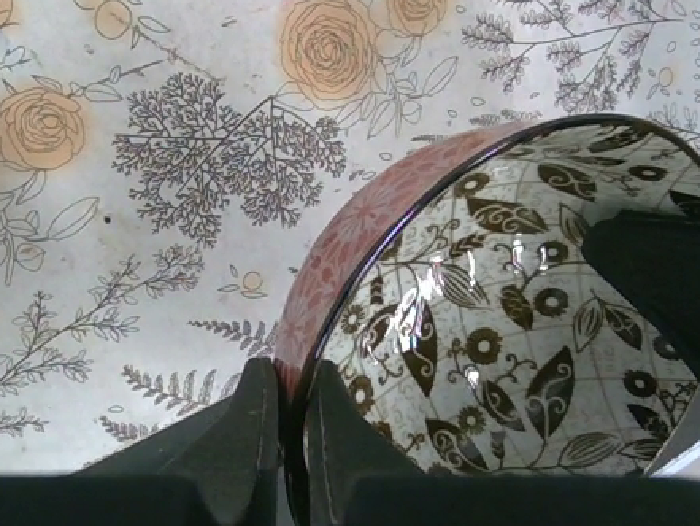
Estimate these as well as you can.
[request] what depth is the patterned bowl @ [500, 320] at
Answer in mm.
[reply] ~193 millimeters
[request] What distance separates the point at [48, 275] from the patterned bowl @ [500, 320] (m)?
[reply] ~0.146 meters
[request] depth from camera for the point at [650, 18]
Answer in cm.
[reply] ~31.8 centimeters
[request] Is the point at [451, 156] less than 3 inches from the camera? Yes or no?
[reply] no
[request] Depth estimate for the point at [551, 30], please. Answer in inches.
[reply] ~11.6 inches
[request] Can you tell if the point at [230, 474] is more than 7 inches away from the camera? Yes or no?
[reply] no
